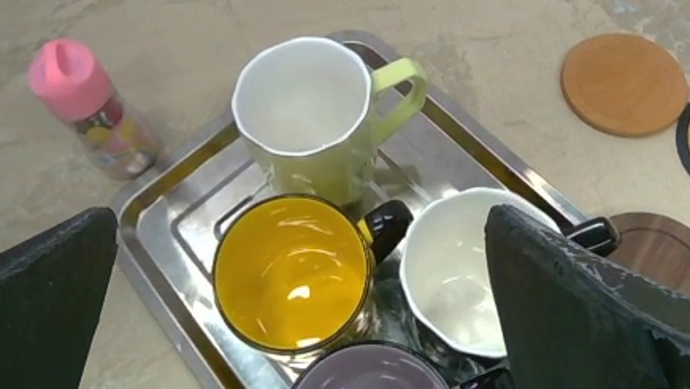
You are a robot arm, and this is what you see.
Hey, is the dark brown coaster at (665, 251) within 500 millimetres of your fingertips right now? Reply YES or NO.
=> YES
